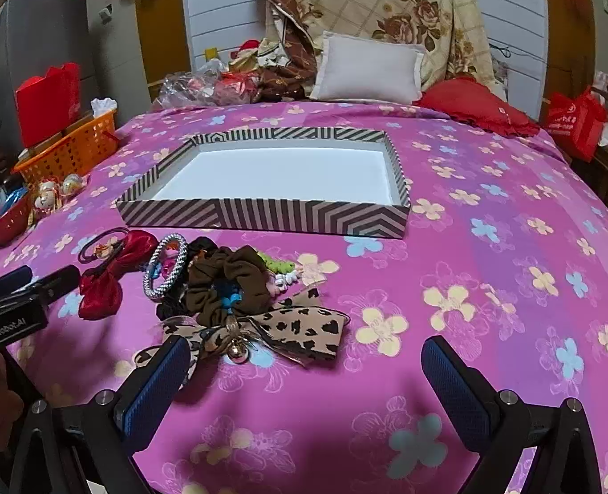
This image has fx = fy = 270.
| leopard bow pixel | (294, 326) |
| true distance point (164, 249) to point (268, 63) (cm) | 99.0 |
